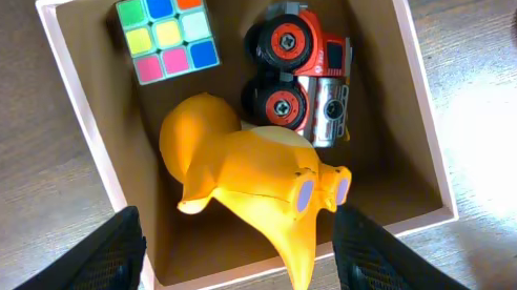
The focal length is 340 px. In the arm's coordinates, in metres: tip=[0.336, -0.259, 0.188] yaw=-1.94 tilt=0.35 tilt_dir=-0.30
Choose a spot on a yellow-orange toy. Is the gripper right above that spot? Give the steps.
Yellow-orange toy: at (255, 168)
Spot straight below the gripper: (245, 136)
Offset right in the picture: about 0.006 m
Offset up in the picture: about -0.017 m
Picture right, in the arm's axes = (cos(yaw), sin(yaw)) = (cos(-1.94), sin(-1.94)) = (-0.361, -0.933)
Picture up, in the arm's axes = (-sin(yaw), cos(yaw)) = (0.933, -0.361)
Move = offset right * picture right + offset up * picture up = 0.006 * (-0.361, -0.933) + (-0.017) * (0.933, -0.361) = (-0.018, 0.001) m
Goal = tip + move = (0.336, -0.259) + (-0.018, 0.001) = (0.318, -0.258) m
Distance to move = sqrt((-0.018)^2 + 0.001^2) = 0.018 m
Lined up (within 0.02 m)? 0.018 < 0.02, so yes
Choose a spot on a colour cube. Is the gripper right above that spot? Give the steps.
Colour cube: at (164, 23)
Spot straight below the gripper: (245, 136)
Offset right in the picture: about -0.054 m
Offset up in the picture: about 0.071 m
Picture right, in the arm's axes = (cos(yaw), sin(yaw)) = (cos(-1.94), sin(-1.94)) = (-0.361, -0.933)
Picture up, in the arm's axes = (-sin(yaw), cos(yaw)) = (0.933, -0.361)
Move = offset right * picture right + offset up * picture up = -0.054 * (-0.361, -0.933) + 0.071 * (0.933, -0.361) = (0.086, 0.025) m
Goal = tip + move = (0.336, -0.259) + (0.086, 0.025) = (0.422, -0.234) m
Distance to move = sqrt(0.086^2 + 0.025^2) = 0.090 m
Lined up (within 0.02 m)? 0.090 >= 0.02, so no
